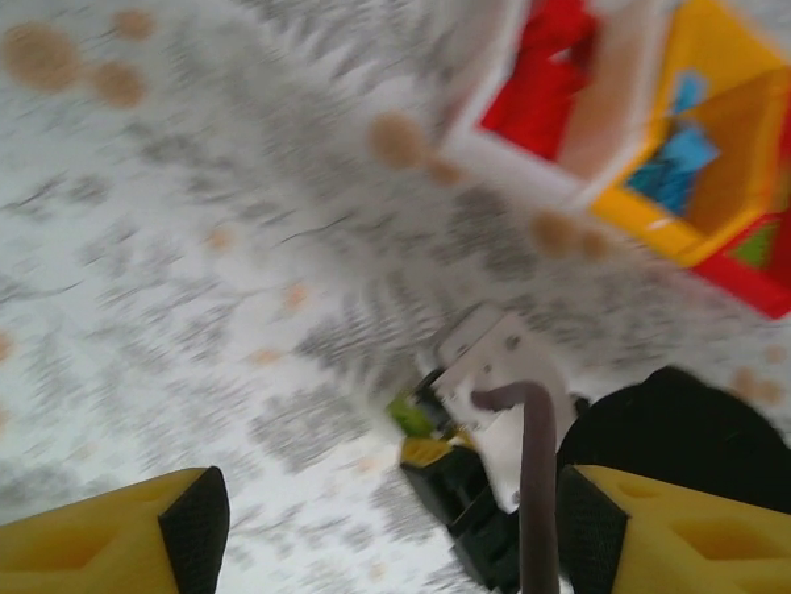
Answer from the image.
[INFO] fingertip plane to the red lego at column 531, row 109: 30.4 centimetres.
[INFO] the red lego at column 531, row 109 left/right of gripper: Right.
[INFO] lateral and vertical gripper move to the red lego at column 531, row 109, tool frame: Right 9.7 centimetres, up 3.8 centimetres.
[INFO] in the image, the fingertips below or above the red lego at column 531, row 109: Below.
